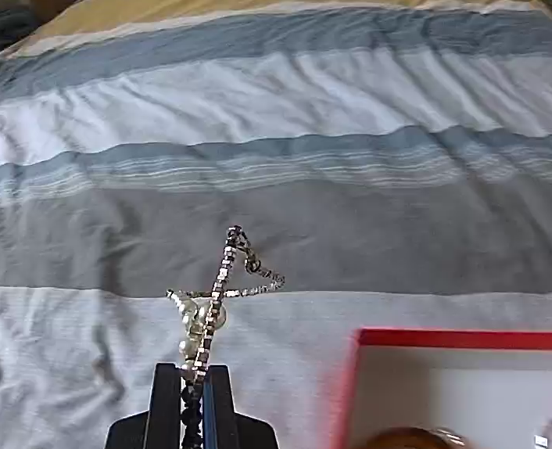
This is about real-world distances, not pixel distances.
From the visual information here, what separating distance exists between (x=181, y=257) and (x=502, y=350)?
0.904 feet

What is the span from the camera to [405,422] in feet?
0.896

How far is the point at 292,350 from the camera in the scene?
0.328 meters

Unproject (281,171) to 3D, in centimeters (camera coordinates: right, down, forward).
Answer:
(0.6, -5.6, 51.6)

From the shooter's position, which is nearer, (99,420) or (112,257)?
(99,420)

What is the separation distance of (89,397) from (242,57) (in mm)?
703

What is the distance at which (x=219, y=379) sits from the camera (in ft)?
0.373

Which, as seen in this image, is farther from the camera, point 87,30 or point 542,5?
point 87,30

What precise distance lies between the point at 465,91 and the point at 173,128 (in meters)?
0.416

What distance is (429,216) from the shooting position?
0.421 meters

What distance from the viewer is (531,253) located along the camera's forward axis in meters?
0.365

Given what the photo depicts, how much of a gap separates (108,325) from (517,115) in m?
0.551

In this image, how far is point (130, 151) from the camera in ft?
1.969

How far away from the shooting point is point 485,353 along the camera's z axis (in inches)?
11.08

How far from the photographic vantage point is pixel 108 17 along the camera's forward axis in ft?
4.182

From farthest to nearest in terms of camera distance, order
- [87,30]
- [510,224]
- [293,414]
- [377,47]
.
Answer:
[87,30], [377,47], [510,224], [293,414]

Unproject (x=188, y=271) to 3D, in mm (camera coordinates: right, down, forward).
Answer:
(-75, 40, 407)

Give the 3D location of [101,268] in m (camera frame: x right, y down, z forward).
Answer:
(-0.159, 0.040, 0.420)

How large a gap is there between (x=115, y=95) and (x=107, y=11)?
676mm

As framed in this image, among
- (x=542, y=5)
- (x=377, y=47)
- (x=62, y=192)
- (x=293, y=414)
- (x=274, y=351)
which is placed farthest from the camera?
(x=542, y=5)

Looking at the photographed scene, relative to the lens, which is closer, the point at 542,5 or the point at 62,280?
the point at 62,280

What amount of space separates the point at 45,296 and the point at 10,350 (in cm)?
6.5

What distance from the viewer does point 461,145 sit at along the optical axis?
510mm
